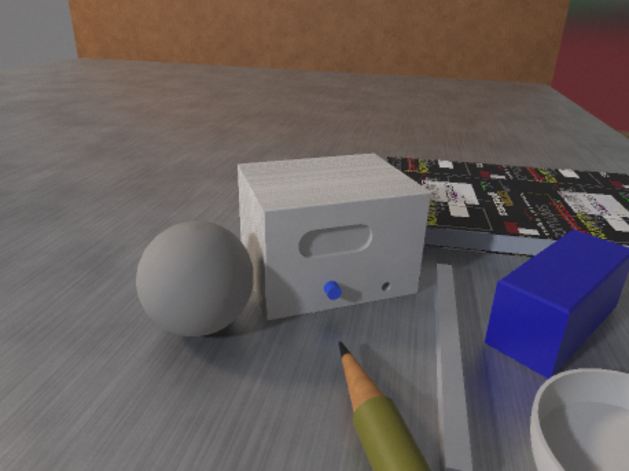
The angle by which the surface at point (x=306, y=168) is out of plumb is 90°.
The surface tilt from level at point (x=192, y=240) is 21°.
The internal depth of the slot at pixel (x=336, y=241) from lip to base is 0.003 metres.
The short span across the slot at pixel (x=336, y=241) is 0.017 metres.
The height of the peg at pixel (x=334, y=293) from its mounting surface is 0.006 metres.
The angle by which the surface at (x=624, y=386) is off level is 84°.
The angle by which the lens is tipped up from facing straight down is 63°.
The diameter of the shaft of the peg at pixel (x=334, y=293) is 0.008 metres.
